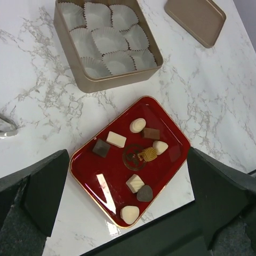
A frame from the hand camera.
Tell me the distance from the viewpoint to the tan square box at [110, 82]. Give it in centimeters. 41 centimeters
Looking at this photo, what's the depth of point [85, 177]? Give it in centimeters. 38 centimeters
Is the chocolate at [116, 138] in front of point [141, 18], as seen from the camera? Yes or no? yes
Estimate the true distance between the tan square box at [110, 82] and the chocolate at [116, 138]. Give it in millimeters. 112 millimeters
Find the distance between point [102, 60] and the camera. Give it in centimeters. 43 centimeters
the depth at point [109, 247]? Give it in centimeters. 36 centimeters
